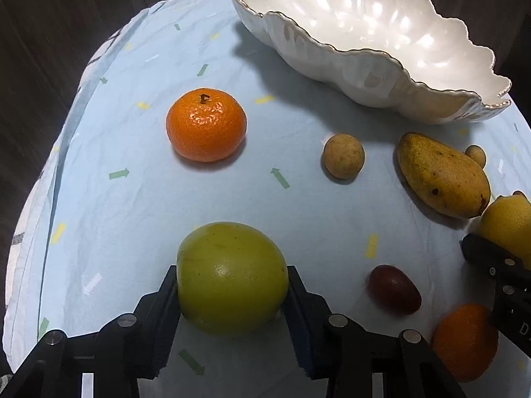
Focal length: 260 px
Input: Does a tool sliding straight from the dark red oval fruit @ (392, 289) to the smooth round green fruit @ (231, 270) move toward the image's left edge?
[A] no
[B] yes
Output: [B] yes
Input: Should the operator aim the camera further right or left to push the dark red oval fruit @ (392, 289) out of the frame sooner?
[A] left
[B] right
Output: [A] left
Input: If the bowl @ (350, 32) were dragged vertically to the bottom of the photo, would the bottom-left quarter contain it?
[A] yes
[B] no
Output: [B] no
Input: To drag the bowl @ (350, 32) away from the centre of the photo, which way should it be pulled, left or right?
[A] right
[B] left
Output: [A] right
